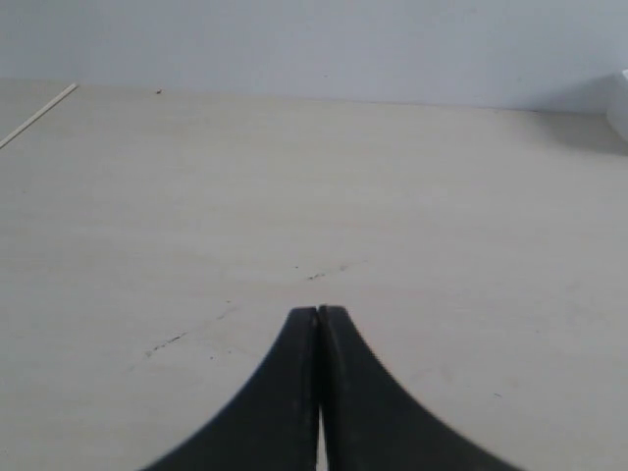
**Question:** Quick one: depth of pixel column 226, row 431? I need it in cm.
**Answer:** 6.7 centimetres

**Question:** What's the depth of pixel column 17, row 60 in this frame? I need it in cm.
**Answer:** 66.2 centimetres

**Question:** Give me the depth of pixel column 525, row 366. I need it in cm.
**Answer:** 31.9 centimetres

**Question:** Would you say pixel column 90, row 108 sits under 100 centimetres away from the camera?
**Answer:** yes

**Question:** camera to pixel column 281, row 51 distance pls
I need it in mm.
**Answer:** 629 millimetres

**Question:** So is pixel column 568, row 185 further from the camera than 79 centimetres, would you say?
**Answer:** no

